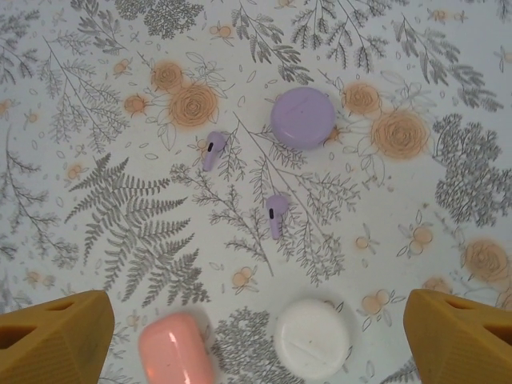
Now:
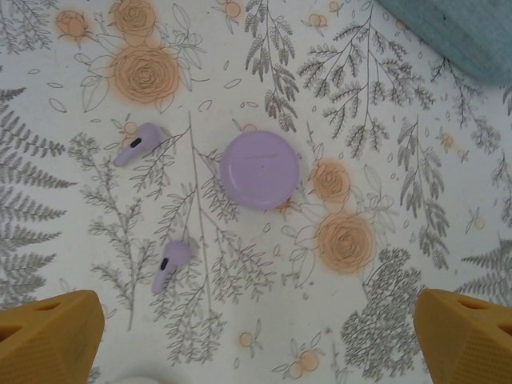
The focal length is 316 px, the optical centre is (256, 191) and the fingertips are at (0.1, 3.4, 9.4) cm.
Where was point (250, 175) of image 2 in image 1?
[297, 123]
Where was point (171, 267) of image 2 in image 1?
[278, 217]
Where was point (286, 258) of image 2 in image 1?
[359, 169]
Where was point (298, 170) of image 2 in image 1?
[331, 104]
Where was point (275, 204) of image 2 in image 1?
[327, 133]
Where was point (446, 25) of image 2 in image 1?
out of view
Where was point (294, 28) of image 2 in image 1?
[272, 16]
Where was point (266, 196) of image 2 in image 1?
[317, 130]
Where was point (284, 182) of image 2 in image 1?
[324, 113]
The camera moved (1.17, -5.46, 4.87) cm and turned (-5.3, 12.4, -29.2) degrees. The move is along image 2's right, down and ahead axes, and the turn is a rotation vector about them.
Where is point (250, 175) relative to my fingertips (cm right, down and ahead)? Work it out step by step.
Match in image 1: (297, 123)
Lens distortion: small
Corrected for the turn = (297, 123) rotated by (5.3, -12.4, 29.2) degrees = (267, 106)
Parallax in y = 106 - 175 = -69 px
Pixels from centre = 106 - 191 = -85 px
Depth = (focal length * move down - pixels from centre * move ahead) / parallax = (316 * (-5.46) - (-85) * 4.87) / (-69) = (-1725.36 - (-413.95)) / (-69) = -1311.41 / (-69) = 19.0 cm
Right of the camera = (x - centre x) * depth / focal length = (250 - 256) * 19.0 / 316 = -0.4 cm
Down from the camera = (y - centre y) * depth / focal length = (175 - 191) * 19.0 / 316 = -1.0 cm
Offset = (right, down, depth) - fingertips = (-0.4, -1.0, 19.0) - (0.1, 3.4, 9.4) = (-0.5, -4.4, 9.6) cm
If I closed now, would that point be between the fingertips? no
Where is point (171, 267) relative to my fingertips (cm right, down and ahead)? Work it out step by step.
Match in image 1: (278, 217)
Lens distortion: small
Corrected for the turn = (278, 217) rotated by (5.3, -12.4, 29.2) degrees = (204, 179)
Parallax in y = 179 - 267 = -88 px
Pixels from centre = 179 - 191 = -12 px
Depth = (focal length * move down - pixels from centre * move ahead) / parallax = (316 * (-5.46) - (-12) * 4.87) / (-88) = (-1725.36 - (-58.44)) / (-88) = -1666.92 / (-88) = 18.9 cm
Right of the camera = (x - centre x) * depth / focal length = (171 - 256) * 18.9 / 316 = -5.1 cm
Down from the camera = (y - centre y) * depth / focal length = (267 - 191) * 18.9 / 316 = 4.5 cm
Offset = (right, down, depth) - fingertips = (-5.1, 4.5, 18.9) - (0.1, 3.4, 9.4) = (-5.2, 1.1, 9.5) cm
If I closed now, would that point be between the fingertips? no
